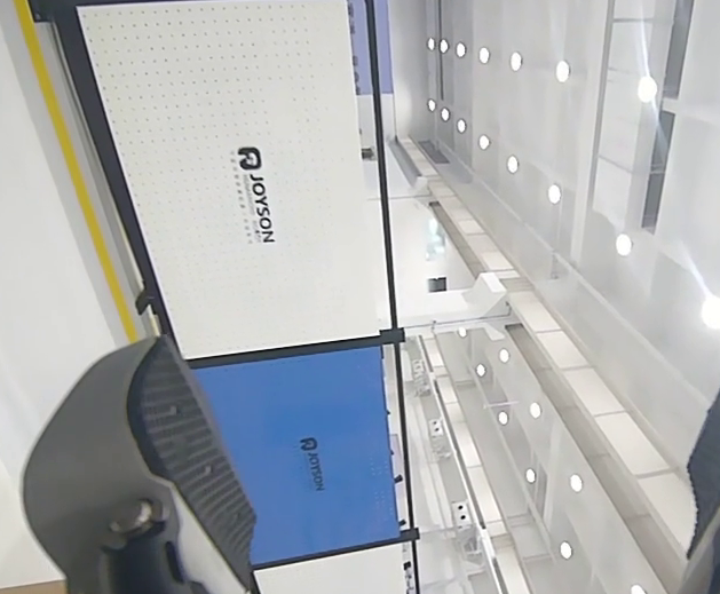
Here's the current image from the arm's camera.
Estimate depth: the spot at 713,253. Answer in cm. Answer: The spot at 713,253 is at a depth of 776 centimeters.
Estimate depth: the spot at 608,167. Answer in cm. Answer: The spot at 608,167 is at a depth of 987 centimeters.
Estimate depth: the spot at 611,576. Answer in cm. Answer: The spot at 611,576 is at a depth of 882 centimeters.
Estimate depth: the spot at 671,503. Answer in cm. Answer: The spot at 671,503 is at a depth of 767 centimeters.
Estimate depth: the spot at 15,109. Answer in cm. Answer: The spot at 15,109 is at a depth of 193 centimeters.
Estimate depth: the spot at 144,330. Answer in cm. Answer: The spot at 144,330 is at a depth of 266 centimeters.
